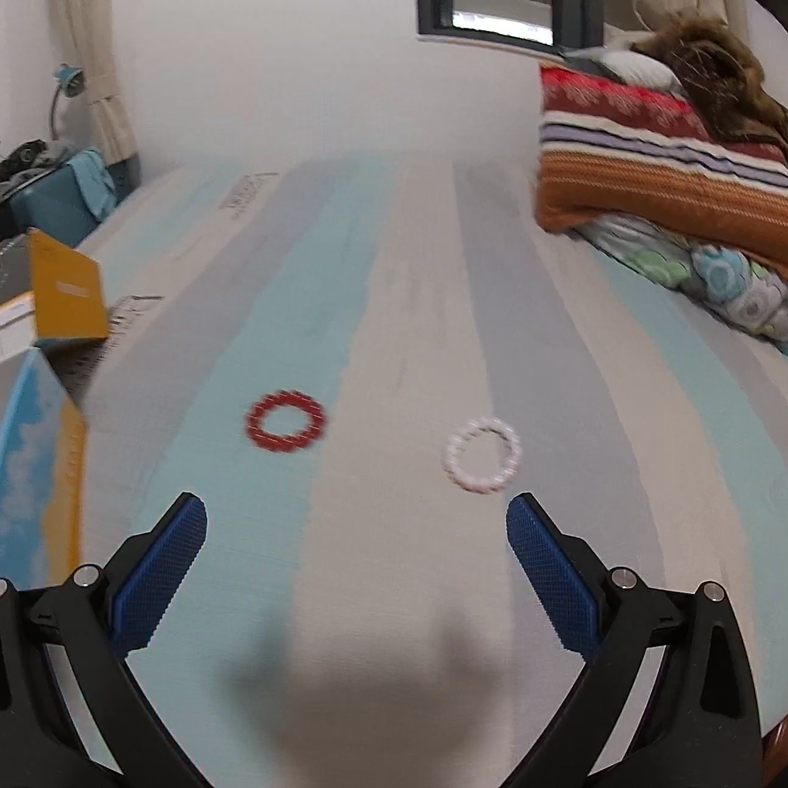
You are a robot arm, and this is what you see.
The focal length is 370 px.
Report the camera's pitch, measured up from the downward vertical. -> approximately 44°
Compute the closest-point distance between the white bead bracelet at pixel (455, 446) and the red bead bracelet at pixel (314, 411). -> approximately 0.110 m
